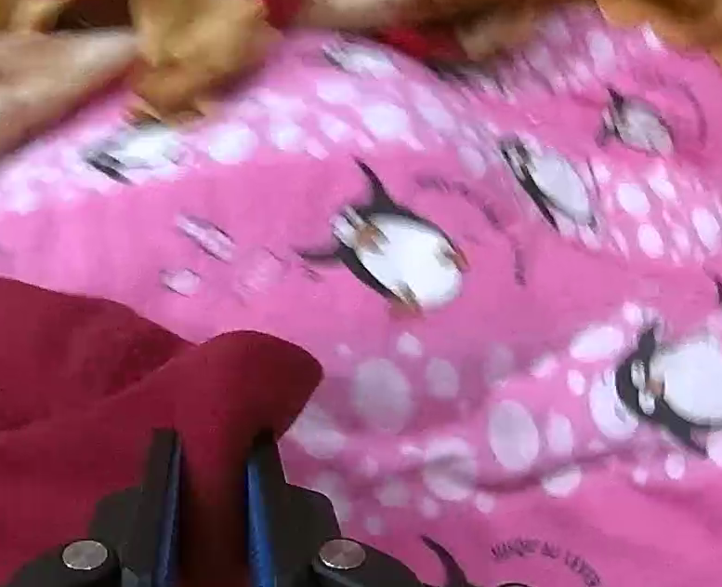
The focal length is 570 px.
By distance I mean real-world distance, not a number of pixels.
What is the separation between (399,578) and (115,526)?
4.6cm

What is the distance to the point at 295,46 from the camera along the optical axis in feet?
0.953

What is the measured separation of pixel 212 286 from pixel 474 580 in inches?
5.13

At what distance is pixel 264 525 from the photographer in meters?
0.086

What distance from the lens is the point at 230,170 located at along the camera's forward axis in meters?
0.208

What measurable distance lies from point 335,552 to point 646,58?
1.042 feet

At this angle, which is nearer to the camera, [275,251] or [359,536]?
[359,536]

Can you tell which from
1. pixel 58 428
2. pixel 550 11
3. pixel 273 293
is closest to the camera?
pixel 58 428

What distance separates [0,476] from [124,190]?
122 mm

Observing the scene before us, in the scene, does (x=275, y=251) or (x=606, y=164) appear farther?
(x=606, y=164)

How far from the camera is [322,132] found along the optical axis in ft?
0.702

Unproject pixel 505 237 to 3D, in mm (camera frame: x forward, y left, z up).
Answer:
(194, -51, 19)

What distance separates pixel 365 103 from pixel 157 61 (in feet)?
0.346

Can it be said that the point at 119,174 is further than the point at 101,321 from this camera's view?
Yes

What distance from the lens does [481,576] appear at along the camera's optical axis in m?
0.160

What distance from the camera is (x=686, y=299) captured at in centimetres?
21.0

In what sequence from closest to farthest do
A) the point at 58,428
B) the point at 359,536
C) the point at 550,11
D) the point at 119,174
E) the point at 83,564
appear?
the point at 83,564 → the point at 58,428 → the point at 359,536 → the point at 119,174 → the point at 550,11

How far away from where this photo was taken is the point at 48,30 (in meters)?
0.277

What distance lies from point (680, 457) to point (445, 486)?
7.8 cm

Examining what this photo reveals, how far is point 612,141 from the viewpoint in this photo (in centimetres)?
29.6

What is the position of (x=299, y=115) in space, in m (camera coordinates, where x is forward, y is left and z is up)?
(0.222, 0.023, 0.071)

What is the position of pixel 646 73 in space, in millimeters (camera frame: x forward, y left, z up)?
(285, -172, 122)

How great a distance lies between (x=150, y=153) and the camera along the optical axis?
0.730ft
